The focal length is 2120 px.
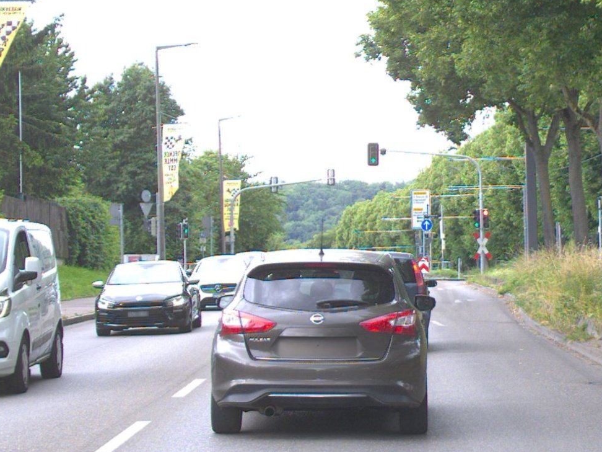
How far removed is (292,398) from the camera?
53.6 feet

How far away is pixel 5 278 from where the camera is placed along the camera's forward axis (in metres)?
24.1

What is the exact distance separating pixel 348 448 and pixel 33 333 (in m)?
8.10

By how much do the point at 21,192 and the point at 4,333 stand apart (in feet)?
144

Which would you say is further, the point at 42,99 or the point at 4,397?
the point at 42,99

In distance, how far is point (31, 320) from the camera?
23.8m

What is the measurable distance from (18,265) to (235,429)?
27.0ft

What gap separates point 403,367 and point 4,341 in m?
8.03

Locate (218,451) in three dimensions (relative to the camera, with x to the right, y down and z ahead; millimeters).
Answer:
(-630, 1704, 16218)

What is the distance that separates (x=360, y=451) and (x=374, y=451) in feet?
0.44

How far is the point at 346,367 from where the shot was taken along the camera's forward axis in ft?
53.9

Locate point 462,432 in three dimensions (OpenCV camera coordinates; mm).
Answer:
(1358, 1722, 17792)

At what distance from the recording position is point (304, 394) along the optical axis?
16.4 m

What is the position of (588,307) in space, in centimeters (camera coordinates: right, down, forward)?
(500, 141, 3670)

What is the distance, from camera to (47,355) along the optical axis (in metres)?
24.0

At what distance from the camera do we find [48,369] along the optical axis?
24022mm

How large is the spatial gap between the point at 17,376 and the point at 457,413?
19.8ft

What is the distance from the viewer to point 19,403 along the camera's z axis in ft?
72.2

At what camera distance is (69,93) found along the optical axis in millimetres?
79158
